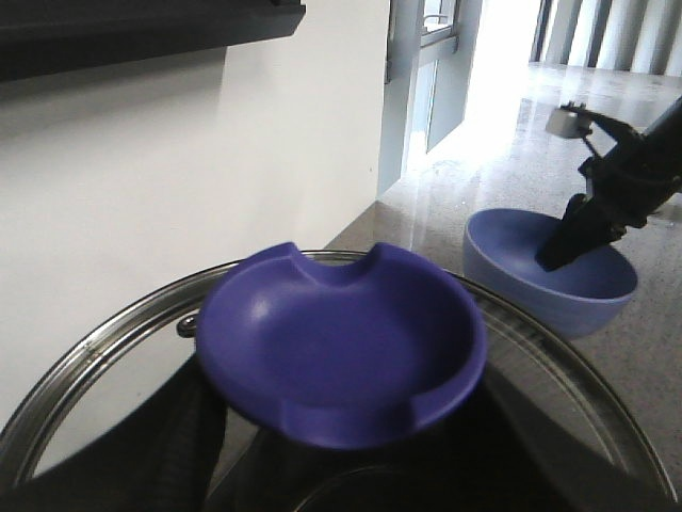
Question: Can you tell how far the spot at pixel (382, 51) is from the camera in metres? Answer in JSON.
Answer: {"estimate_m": 0.766}

Question: Can you tell how far the spot at pixel (19, 412) is from the camera in metres? Answer in JSON.
Answer: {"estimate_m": 0.144}

Question: Can you tell how far the spot at pixel (252, 309) is from the camera in metres? Answer in JSON.
Answer: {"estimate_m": 0.107}

Question: Can you tell how far the spot at pixel (81, 143) is from the camera in metres? Answer in JSON.
Answer: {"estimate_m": 0.340}

